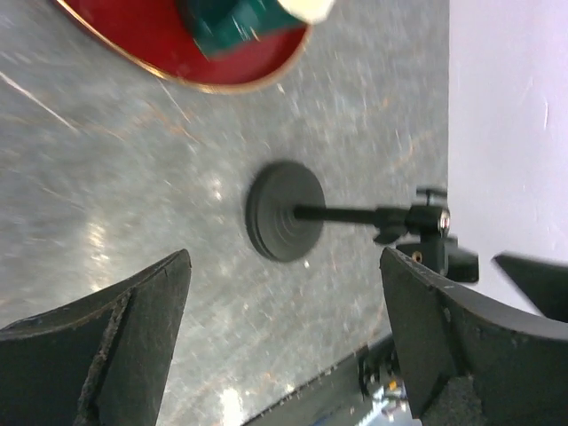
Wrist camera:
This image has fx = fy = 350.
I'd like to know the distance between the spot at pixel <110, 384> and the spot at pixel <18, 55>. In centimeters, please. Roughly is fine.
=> 23 cm
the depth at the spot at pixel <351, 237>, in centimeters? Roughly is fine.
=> 49 cm, roughly.
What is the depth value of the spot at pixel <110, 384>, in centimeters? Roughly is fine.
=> It's 8 cm away.
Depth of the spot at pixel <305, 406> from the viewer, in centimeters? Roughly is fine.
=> Looks like 43 cm.
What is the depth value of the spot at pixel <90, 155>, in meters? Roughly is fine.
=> Depth: 0.25 m.
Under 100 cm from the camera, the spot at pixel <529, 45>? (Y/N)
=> Y.
